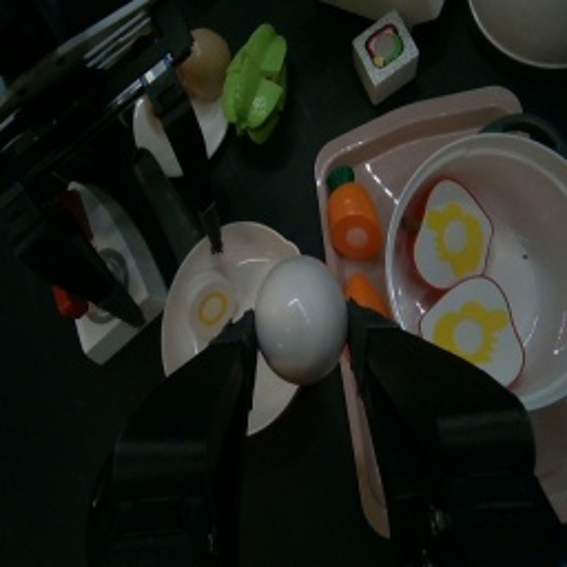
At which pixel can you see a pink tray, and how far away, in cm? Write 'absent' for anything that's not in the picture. (355,156), 27.5 cm
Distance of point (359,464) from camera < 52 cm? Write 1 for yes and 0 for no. 1
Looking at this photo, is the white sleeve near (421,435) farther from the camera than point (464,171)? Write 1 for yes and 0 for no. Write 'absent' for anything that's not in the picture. absent
